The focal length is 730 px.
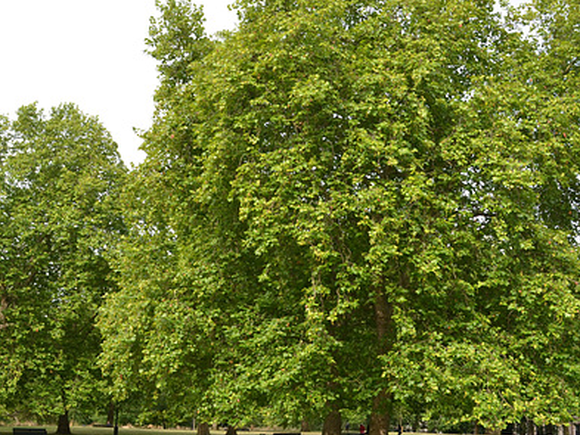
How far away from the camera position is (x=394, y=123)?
25538 millimetres

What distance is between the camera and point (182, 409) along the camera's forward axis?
98.9ft

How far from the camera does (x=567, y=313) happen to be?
23.3 meters

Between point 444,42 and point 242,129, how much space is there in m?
8.32

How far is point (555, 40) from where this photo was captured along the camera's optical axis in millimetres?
31796

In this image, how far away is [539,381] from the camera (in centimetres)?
2498

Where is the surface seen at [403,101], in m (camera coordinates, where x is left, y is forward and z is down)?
(-4.11, 26.20, -4.22)

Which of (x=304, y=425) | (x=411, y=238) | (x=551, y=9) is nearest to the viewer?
(x=411, y=238)

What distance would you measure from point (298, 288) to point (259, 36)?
9.98m

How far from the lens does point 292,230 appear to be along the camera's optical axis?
24593 mm

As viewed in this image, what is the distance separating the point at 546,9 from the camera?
32845mm

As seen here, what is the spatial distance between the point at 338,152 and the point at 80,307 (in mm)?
27519

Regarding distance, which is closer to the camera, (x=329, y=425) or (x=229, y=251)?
(x=229, y=251)

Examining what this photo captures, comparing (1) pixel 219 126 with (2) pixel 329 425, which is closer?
(1) pixel 219 126

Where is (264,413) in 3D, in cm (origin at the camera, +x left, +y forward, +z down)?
(90, 2660, 705)

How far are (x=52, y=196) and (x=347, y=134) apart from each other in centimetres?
3058

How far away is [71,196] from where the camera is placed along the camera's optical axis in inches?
1987

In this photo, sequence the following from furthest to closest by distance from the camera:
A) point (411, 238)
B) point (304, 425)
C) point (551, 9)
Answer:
point (304, 425)
point (551, 9)
point (411, 238)

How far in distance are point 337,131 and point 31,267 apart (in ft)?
98.6

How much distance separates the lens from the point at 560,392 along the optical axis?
84.2 ft

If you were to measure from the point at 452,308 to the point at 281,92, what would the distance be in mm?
10172

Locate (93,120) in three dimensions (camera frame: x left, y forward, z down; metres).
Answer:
(14.96, 55.48, -7.44)
